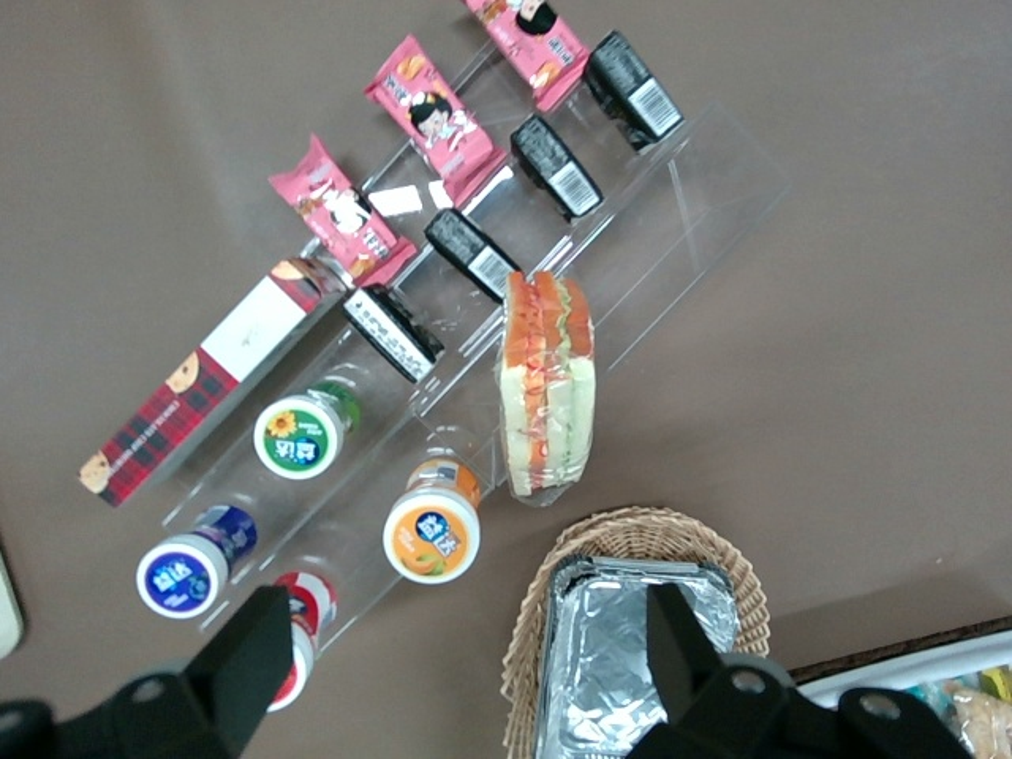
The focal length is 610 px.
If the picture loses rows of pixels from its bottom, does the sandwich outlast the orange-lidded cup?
Yes

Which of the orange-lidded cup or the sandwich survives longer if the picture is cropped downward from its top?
The orange-lidded cup

